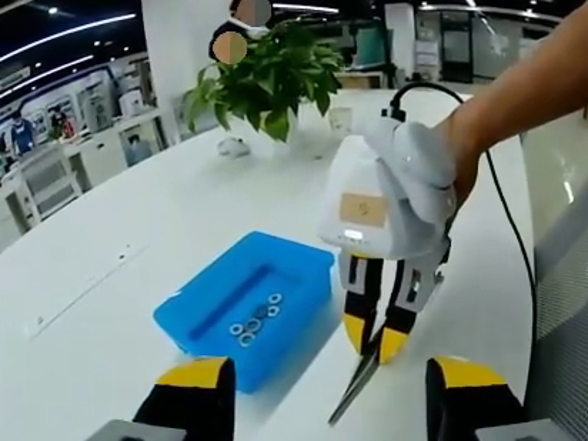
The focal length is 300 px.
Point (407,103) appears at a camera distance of 1.20 m.
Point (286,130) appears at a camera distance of 0.64 m.
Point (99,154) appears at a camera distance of 2.06 m.
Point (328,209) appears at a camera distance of 0.16 m.
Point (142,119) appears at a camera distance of 2.82 m.
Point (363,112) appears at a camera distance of 1.12 m.
